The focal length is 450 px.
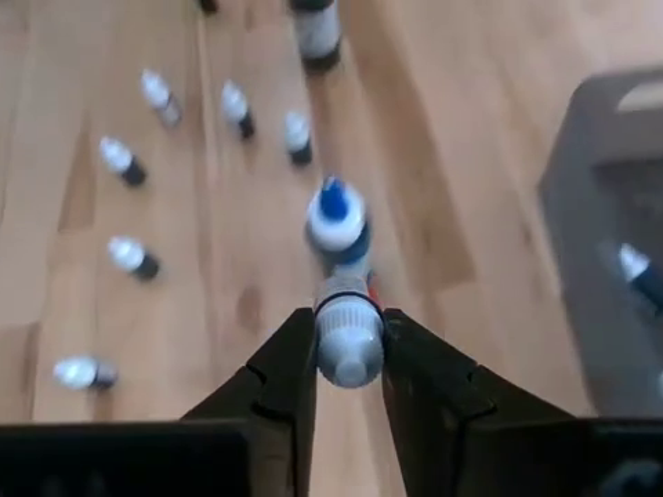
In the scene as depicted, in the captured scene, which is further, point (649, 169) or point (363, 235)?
point (649, 169)

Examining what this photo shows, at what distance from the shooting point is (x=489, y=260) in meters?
0.301

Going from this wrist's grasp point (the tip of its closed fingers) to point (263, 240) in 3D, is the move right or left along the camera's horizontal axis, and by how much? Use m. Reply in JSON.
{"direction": "left", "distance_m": 0.054}

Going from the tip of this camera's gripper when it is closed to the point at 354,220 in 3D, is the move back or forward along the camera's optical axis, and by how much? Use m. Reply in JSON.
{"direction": "forward", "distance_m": 0.106}

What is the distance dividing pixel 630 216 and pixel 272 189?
24.4 centimetres

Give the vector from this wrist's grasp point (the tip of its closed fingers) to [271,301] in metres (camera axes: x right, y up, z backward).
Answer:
(-0.046, -0.017, -0.194)

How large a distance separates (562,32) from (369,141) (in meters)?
0.182

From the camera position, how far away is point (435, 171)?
1.082 feet

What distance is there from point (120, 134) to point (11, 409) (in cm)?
22.5

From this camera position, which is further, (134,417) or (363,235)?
(134,417)

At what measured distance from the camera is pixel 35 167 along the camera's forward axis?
0.367 meters

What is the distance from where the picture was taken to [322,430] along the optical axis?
0.270 metres

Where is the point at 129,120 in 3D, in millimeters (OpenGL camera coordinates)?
(-175, 110, -376)

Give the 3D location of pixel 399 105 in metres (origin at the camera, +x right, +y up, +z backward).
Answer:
(0.053, 0.112, -0.355)

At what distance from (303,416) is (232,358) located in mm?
235

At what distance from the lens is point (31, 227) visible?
344mm

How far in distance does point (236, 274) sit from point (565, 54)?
305 mm

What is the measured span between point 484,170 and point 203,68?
254mm

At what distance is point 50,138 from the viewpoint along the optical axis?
377mm

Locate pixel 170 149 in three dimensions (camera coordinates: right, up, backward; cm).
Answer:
(-13.2, 8.1, -36.0)

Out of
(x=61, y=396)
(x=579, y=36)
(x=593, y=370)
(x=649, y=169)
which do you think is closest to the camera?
(x=593, y=370)

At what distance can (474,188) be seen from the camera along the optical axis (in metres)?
0.321

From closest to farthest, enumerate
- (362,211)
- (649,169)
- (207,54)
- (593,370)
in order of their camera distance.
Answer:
(362,211) < (593,370) < (649,169) < (207,54)

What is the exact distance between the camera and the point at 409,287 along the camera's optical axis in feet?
0.981

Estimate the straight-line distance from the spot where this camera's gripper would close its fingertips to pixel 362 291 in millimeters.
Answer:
9

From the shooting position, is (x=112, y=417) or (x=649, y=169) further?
(x=649, y=169)

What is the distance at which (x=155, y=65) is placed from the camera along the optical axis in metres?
0.397
